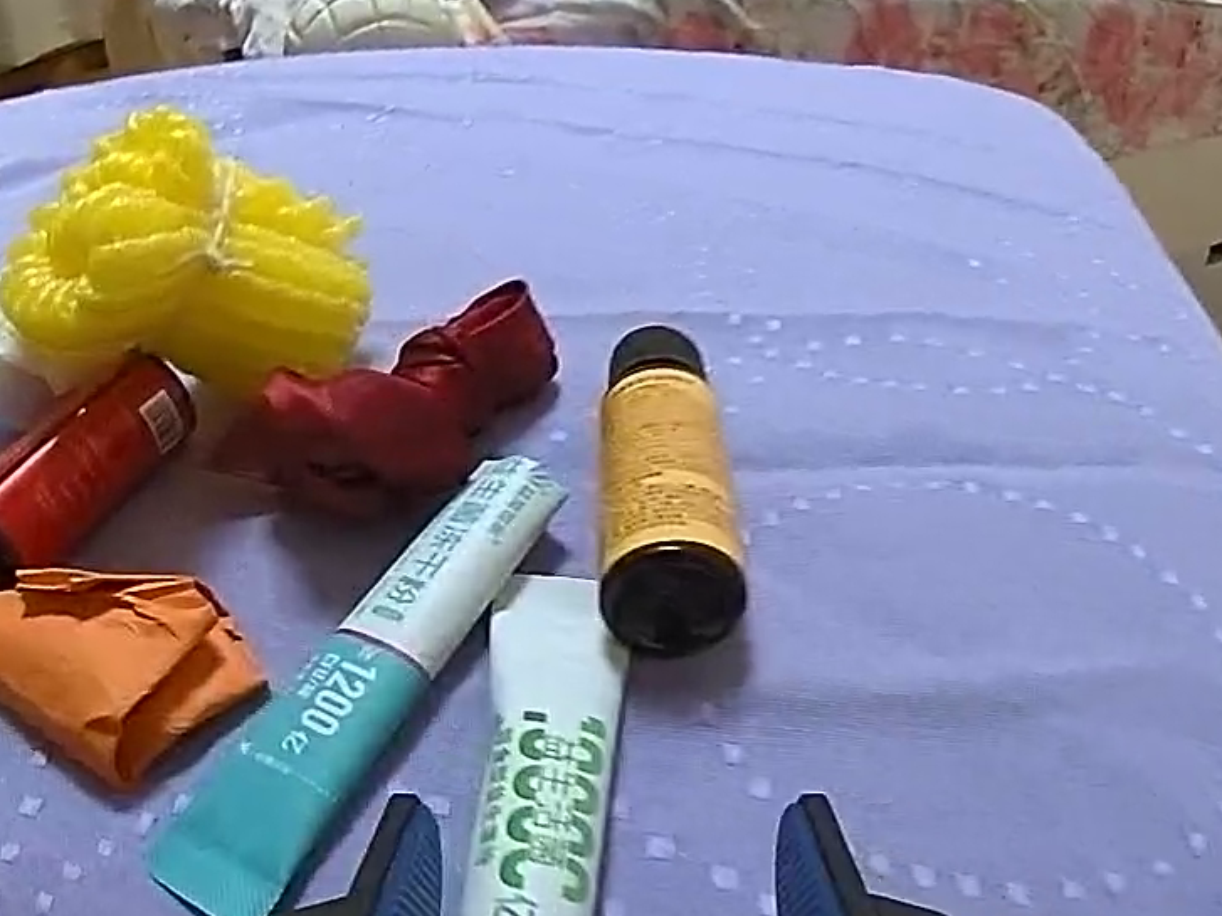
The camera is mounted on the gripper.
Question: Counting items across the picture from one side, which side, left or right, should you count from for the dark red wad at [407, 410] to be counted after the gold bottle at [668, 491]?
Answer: right

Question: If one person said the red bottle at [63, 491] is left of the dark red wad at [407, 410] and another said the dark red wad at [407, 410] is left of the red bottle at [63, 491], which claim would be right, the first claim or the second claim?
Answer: the first claim

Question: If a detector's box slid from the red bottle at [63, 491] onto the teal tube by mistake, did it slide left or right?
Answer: right

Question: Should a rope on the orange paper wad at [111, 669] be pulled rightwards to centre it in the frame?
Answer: yes

